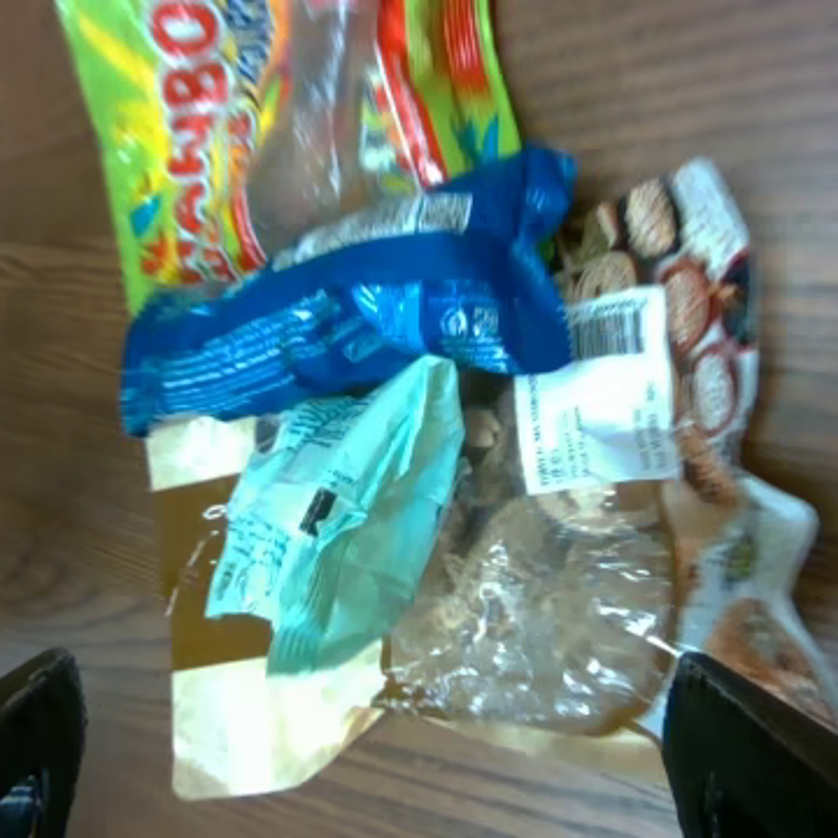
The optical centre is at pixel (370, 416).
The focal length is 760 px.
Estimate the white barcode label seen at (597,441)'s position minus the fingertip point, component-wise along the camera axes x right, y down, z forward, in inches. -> 2.2, -1.1, 3.6
